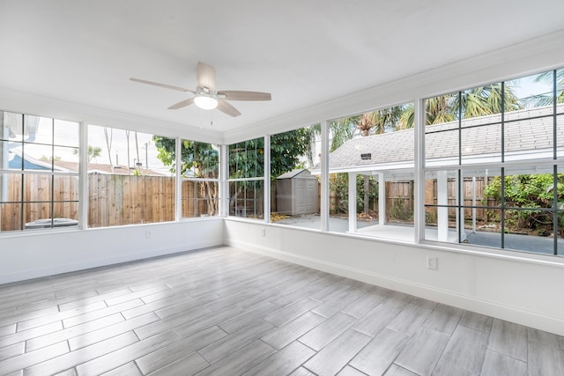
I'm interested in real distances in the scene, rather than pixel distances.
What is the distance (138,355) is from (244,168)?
391 cm

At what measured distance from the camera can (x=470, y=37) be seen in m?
2.19

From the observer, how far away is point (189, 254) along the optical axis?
15.7 ft

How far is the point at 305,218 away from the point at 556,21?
3439 millimetres

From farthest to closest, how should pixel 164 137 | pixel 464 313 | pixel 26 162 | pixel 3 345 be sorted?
pixel 164 137 → pixel 26 162 → pixel 464 313 → pixel 3 345

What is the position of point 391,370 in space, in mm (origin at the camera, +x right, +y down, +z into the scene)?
(738, 1226, 1743)

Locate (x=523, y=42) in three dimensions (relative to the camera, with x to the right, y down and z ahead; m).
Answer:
(2.10, -1.26, 2.25)

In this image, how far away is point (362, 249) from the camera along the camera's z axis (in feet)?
11.1

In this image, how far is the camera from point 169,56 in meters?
2.45

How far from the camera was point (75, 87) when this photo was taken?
126 inches

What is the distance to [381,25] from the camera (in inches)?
80.1

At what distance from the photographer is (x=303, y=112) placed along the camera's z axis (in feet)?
13.6

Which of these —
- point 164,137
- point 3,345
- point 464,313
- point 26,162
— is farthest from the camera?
point 164,137

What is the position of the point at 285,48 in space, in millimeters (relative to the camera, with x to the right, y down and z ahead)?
(28, -1264, 2354)

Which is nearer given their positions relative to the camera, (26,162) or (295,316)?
(295,316)

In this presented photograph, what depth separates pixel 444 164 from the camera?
9.39 feet

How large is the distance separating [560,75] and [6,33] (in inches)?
185

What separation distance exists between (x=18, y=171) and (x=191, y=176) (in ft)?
8.33

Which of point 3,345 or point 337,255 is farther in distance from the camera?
point 337,255

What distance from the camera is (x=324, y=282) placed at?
3363 mm

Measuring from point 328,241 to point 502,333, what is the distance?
6.69ft

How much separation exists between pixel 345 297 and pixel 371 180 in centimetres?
167

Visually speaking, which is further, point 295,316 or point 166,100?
point 166,100
